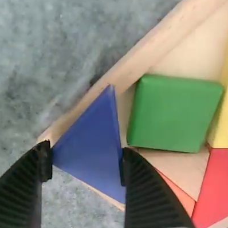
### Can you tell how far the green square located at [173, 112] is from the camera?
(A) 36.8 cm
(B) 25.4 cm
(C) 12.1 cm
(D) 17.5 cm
(C)

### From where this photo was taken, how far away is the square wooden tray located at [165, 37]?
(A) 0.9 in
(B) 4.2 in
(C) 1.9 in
(B)

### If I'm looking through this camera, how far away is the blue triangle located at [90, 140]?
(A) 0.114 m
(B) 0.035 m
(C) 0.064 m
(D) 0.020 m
(A)

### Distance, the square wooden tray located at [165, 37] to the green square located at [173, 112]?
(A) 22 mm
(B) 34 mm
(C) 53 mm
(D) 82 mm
(B)

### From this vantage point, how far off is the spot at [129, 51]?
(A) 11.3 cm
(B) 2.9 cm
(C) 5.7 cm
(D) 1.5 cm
(A)

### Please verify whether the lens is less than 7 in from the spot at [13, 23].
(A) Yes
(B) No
(A)

